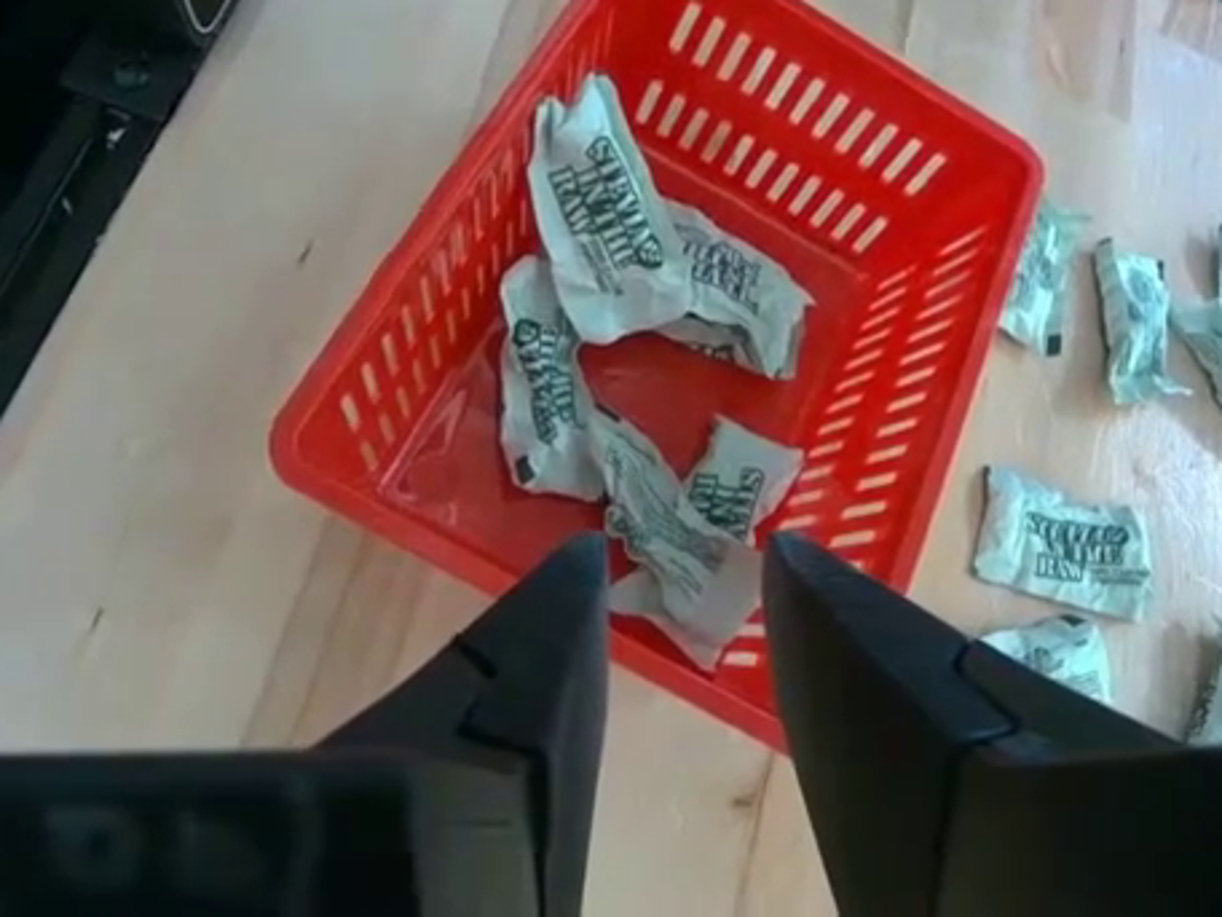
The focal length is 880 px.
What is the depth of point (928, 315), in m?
0.209
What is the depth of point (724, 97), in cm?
22.3
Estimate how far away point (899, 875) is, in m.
0.072
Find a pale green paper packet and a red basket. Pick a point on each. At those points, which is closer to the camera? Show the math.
Pale green paper packet: pixel (1129, 272), depth ~ 27.3 cm
Red basket: pixel (837, 162), depth ~ 22.5 cm
Depths: 22.5 < 27.3
Answer: red basket
